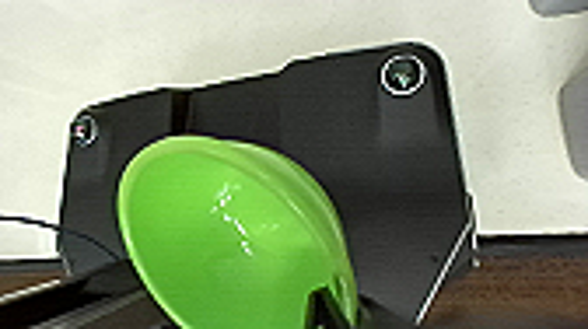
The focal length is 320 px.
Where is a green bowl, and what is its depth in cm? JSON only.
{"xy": [229, 239], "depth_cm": 17.4}
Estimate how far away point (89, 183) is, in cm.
55.4
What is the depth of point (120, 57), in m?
0.92
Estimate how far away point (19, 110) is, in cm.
103.7
